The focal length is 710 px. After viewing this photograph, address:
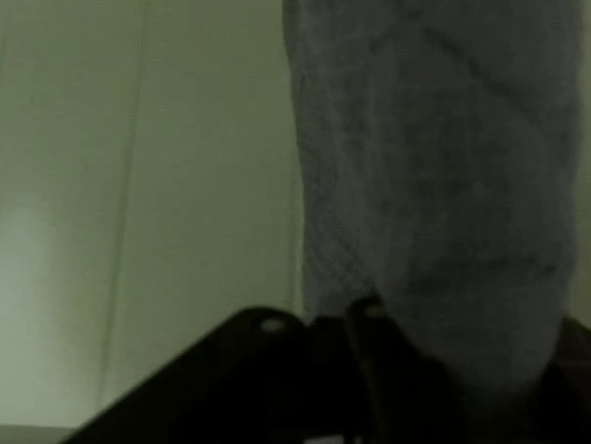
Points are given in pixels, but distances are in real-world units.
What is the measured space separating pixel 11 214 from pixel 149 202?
7.4 centimetres

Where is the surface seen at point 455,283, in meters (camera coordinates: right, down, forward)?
(0.025, 0.010, 0.112)

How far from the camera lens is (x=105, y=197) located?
0.338 metres

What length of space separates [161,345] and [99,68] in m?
0.148

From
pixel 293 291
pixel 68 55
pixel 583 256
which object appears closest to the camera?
pixel 583 256

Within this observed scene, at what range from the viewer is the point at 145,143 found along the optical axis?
0.341m

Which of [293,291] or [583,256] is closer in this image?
[583,256]

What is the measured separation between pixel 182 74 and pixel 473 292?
26.4cm

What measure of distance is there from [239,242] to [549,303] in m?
0.214

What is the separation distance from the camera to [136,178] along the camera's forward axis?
337 millimetres

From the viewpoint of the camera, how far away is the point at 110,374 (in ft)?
1.026

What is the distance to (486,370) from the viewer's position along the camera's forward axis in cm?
11.1

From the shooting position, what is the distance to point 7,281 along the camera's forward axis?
33.9 centimetres

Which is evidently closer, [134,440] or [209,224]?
[134,440]

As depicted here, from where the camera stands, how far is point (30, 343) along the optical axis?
327 mm

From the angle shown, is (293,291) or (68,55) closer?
(293,291)

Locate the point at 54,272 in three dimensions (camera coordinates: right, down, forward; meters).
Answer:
(-0.114, 0.024, 0.334)

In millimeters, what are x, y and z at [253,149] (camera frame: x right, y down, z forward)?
(-20, -34, 326)

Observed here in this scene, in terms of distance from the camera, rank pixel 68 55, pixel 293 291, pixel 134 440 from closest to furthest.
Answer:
pixel 134 440, pixel 293 291, pixel 68 55

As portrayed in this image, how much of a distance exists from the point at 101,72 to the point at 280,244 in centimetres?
13.6

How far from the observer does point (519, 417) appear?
11.2 centimetres

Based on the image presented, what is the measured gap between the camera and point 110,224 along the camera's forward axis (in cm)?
33.4
